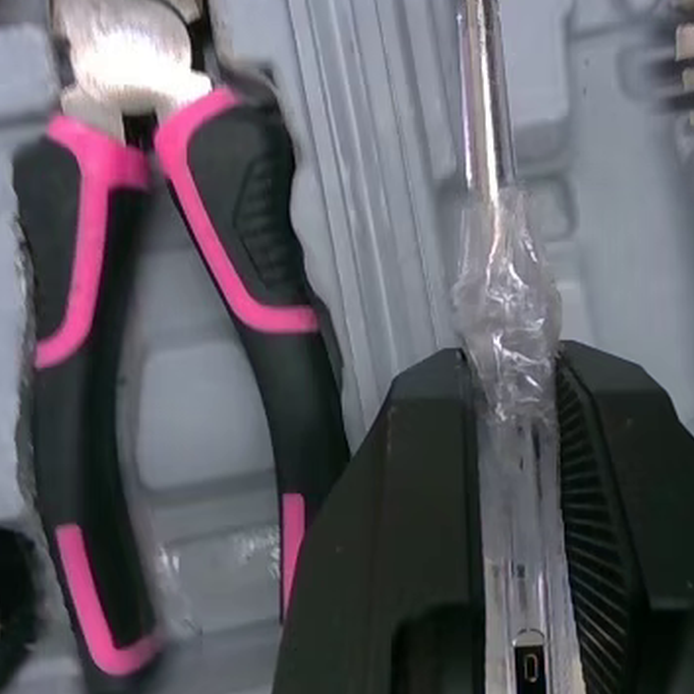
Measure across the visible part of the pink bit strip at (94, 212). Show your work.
Physical span: about 3.6 cm
Edges: (88, 337), (99, 133)
Span in pixels = sqrt((99 - 88)^2 + (337 - 133)^2) = 204 px
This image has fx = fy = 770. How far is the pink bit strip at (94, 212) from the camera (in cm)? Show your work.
Distance from the camera = focal length * physical span / span in pixels = 770 * 3.6 / 204 = 13.6 cm
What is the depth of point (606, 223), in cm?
14.8
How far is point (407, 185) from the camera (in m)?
0.14
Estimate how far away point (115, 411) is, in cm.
14.3
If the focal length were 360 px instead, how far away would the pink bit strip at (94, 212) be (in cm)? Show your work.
Distance from the camera = focal length * physical span / span in pixels = 360 * 3.6 / 204 = 6.4 cm
